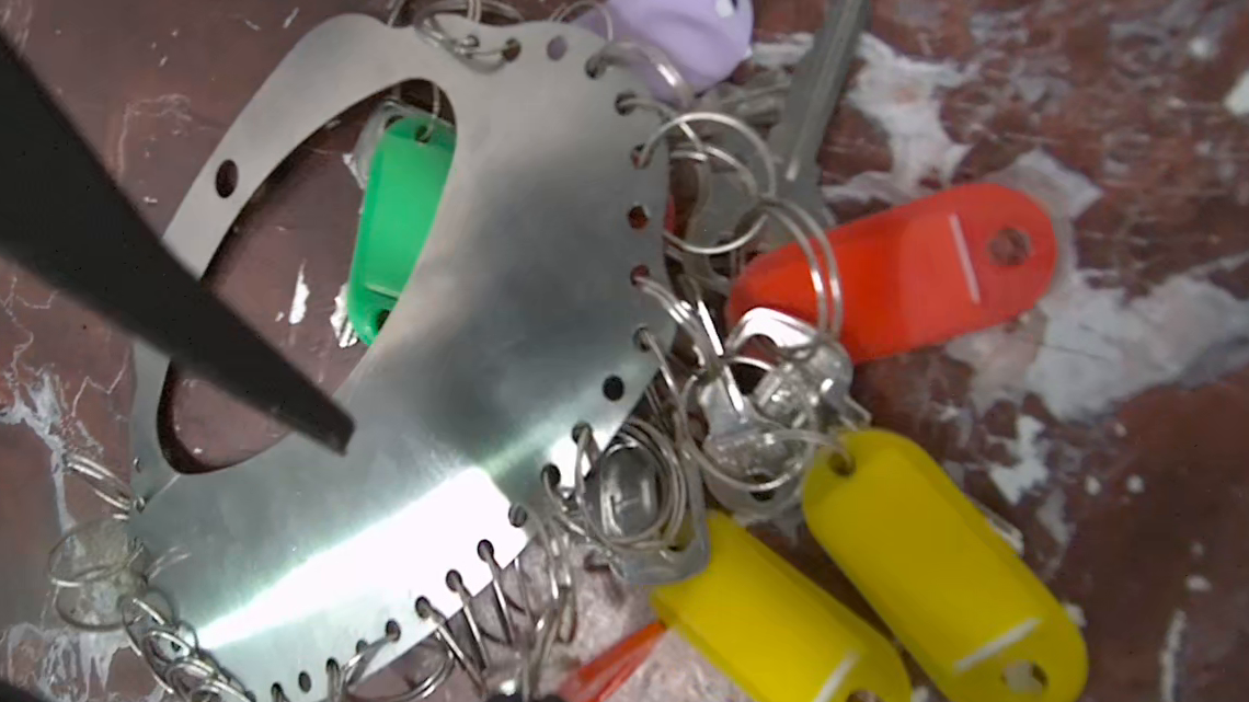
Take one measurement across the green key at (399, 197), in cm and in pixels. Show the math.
Actual size ≈ 4.7 cm
Edge pixels: (357, 334), (424, 118)
Size in pixels = √((424 − 357)² + (334 − 118)²) = 226 px
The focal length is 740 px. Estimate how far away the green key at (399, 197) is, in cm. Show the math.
Depth = focal length × actual size / size in pixels = 740 × 4.7 / 226 = 15.4 cm
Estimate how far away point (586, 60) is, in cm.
13.9
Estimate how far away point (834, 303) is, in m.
0.121
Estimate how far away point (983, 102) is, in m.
0.120
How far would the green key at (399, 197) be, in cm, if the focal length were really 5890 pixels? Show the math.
Depth = focal length × actual size / size in pixels = 5890 × 4.7 / 226 = 122.5 cm
